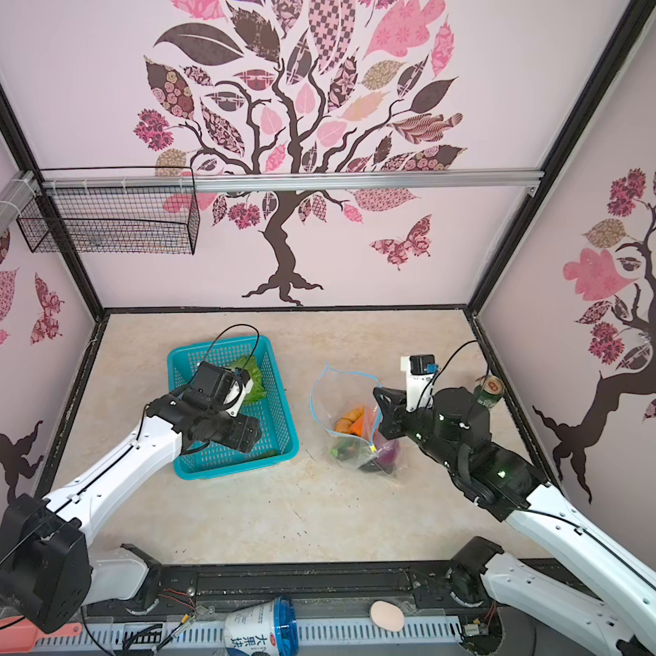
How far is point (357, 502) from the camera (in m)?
0.867
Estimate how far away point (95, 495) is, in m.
0.455
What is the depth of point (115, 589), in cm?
58.5
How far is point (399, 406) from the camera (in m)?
0.642
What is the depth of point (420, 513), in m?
0.850
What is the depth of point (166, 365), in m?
0.985
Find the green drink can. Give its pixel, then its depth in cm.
(490, 389), 92.1 cm
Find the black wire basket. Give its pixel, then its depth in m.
(99, 210), 0.965 m
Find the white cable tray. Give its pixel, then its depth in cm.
(432, 626), 72.4 cm
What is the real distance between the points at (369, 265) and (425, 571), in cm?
78.4
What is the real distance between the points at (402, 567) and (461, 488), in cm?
35.0
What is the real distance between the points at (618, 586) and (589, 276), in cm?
64.3
